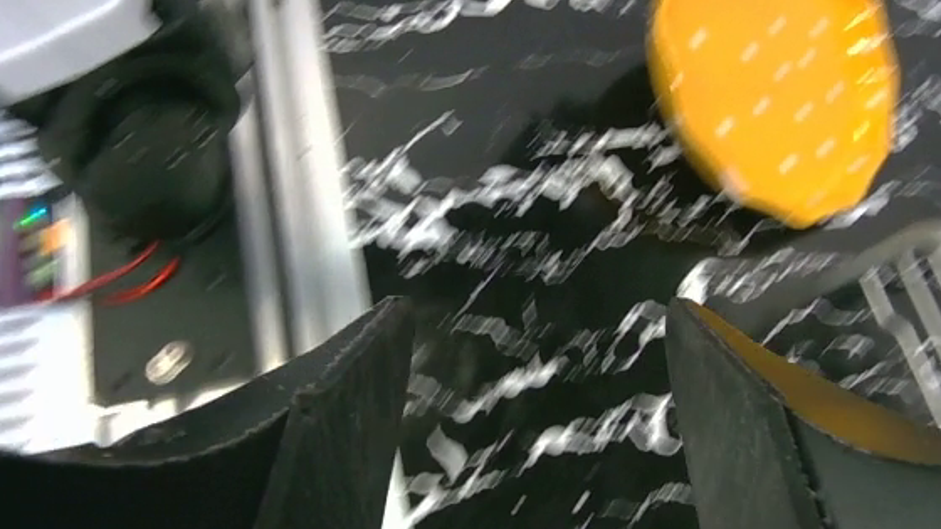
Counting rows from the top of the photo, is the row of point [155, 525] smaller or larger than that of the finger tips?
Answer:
The row number is larger for point [155, 525].
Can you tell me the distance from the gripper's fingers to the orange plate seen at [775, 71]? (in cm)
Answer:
The orange plate is 31.1 cm away.
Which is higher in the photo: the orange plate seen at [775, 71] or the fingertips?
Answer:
The orange plate seen at [775, 71] is higher in the photo.
